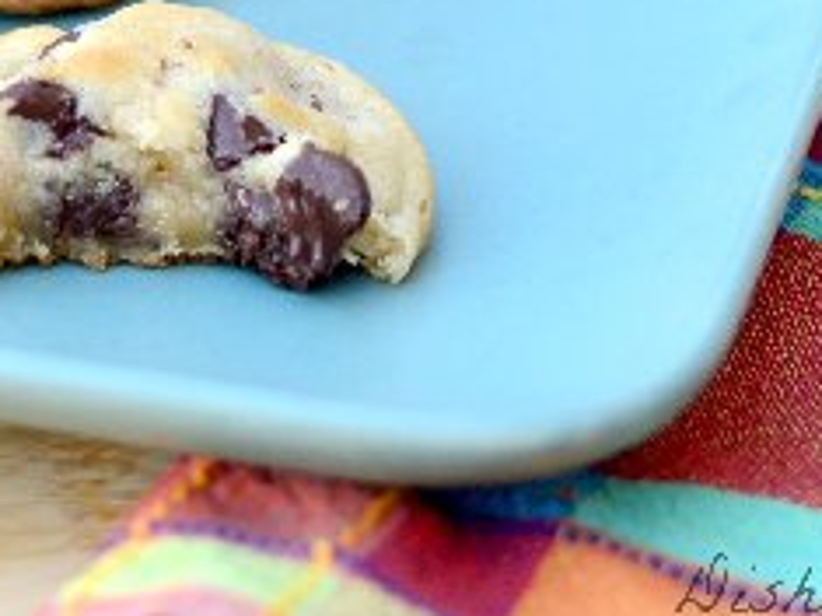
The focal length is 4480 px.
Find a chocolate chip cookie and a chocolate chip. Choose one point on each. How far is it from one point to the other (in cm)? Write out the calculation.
Chocolate chip cookie: pixel (155, 155), depth ≈ 49.3 cm
Chocolate chip: pixel (299, 218), depth ≈ 48.6 cm
Offset across the image ≈ 1.7 cm
Depth offset = 49.3 - 48.6 = 0.7 cm
Total distance = sqrt(offset across the image^2 + depth offset^2) = sqrt(1.7^2 + 0.7^2) = 1.8 cm
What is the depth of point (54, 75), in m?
0.501
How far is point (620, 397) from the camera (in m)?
0.465
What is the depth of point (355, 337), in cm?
48.1
